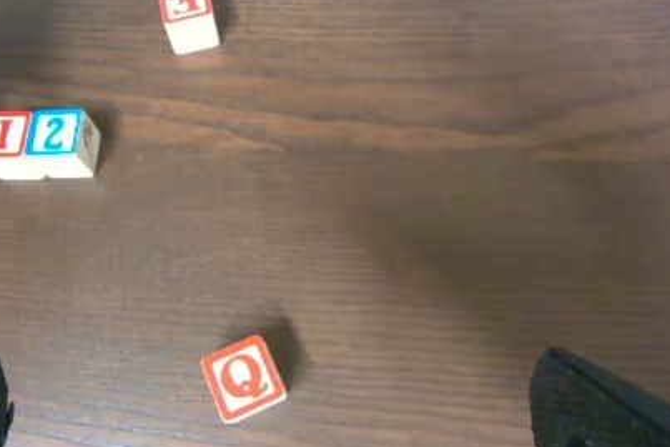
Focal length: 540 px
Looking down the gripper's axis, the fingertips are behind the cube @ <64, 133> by 21 centimetres.
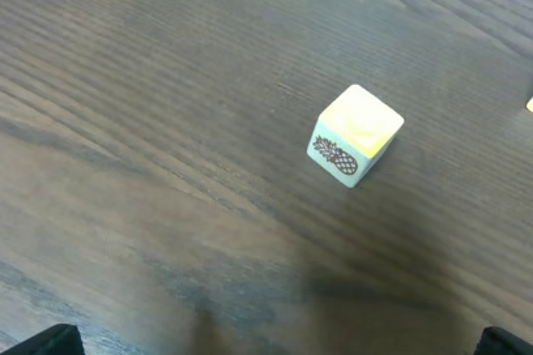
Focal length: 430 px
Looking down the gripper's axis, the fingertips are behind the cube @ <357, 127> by 11 centimetres.
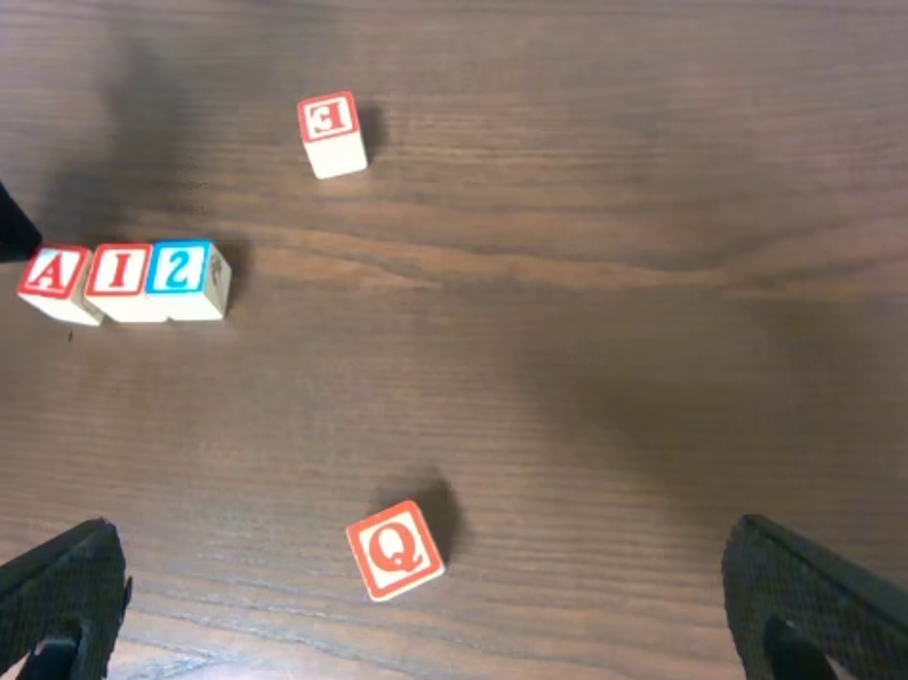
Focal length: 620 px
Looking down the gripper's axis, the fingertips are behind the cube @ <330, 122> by 27 centimetres.
